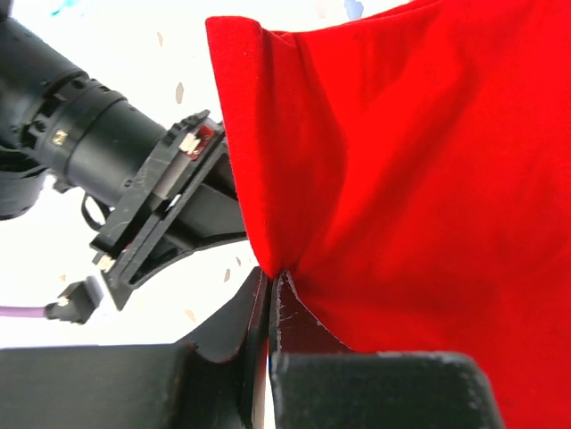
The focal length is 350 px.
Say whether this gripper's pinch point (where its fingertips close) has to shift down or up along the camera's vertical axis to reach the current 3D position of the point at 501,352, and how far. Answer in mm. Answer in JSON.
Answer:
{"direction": "down", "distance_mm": 38}

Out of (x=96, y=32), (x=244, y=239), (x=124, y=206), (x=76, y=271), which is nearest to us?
(x=124, y=206)

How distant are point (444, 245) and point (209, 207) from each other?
0.117 m

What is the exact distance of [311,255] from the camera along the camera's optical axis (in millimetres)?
151

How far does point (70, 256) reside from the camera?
51.7 cm

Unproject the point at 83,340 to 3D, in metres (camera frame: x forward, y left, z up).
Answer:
(0.516, 0.312, -0.184)

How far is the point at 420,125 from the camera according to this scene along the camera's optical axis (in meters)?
0.157

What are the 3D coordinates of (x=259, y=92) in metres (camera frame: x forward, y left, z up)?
(0.133, 0.012, 0.048)

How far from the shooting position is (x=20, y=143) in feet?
0.569

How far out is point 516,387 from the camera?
159 millimetres

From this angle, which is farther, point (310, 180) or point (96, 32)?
point (96, 32)

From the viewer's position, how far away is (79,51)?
447 mm

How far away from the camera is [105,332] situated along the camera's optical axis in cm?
49.5

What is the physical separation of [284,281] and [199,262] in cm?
23.0

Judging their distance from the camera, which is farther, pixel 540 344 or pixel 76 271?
pixel 76 271

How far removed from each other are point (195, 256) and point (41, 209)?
0.322 m

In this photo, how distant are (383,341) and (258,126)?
10.8cm

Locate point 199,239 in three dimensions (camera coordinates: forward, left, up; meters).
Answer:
(0.189, 0.050, -0.012)

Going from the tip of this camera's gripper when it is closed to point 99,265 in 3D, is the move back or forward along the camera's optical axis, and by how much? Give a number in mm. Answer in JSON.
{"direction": "forward", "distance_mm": 34}

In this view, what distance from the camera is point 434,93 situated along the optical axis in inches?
6.13

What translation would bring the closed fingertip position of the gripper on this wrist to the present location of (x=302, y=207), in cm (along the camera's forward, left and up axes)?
(0.1, -1.3, 2.8)

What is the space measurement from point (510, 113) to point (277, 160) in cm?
10.7

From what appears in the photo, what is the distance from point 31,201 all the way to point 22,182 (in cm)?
2.5

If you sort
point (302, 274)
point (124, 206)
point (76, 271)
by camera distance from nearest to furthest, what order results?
point (302, 274)
point (124, 206)
point (76, 271)

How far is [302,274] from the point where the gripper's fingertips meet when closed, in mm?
13

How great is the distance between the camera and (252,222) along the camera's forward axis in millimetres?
130

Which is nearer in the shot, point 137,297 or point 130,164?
point 130,164
